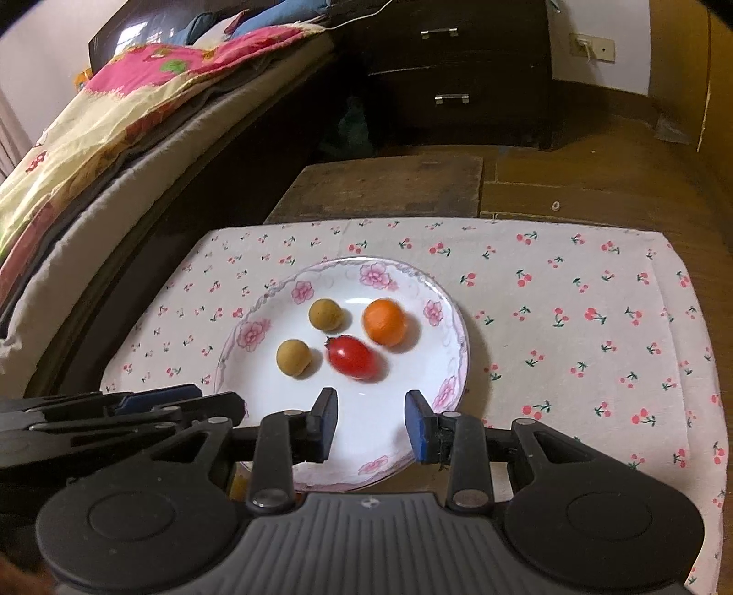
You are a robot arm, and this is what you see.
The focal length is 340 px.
> Work out how far the surface at x=408, y=302 is from the camera's viewpoint.
1: 0.266 m
2: 0.173 m
1
> Give me the range from the camera to the orange at pixel x=385, y=321.
1: 1.082 m
2: 2.278 m
3: 0.244 m
4: 0.514 m
3
> Could you check which is nearer to the camera, the surface at x=475, y=225 or the red cherry tomato at pixel x=352, y=357?
1: the red cherry tomato at pixel x=352, y=357
2: the surface at x=475, y=225
1
> The white plate at pixel x=451, y=330 or the surface at x=240, y=435: which one is nearer the camera?
1: the white plate at pixel x=451, y=330
2: the surface at x=240, y=435
2
> How far off is the bed at pixel x=115, y=115 from whoever took this picture?
1: 2.555 m
2: 0.711 m
3: 0.375 m
4: 1.348 m
3
> Could you estimate how far the surface at x=254, y=223 is from the camera?
1: 0.582 m
2: 1.265 m
1
> Which one is farther, camera-wise: the cherry-print cloth at pixel x=573, y=321 or the surface at x=286, y=211?
1: the surface at x=286, y=211
2: the cherry-print cloth at pixel x=573, y=321
1
> Which one is more distant from the lens: the surface at x=369, y=76 or the surface at x=495, y=306?
1: the surface at x=495, y=306
2: the surface at x=369, y=76
2
